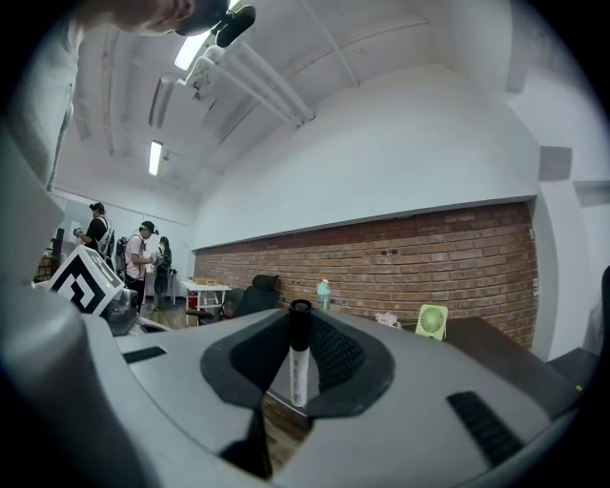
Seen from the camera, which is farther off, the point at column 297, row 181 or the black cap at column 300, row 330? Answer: My answer is the point at column 297, row 181.
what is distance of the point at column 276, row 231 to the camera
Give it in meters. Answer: It's 1.416m away.
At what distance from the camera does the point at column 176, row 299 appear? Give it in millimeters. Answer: Its depth is about 2932mm.
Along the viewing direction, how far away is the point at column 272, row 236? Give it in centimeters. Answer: 164.3cm or so.
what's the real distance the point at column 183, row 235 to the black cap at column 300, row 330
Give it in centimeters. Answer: Best guess: 482.5cm.
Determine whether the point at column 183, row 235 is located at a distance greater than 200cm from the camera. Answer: Yes
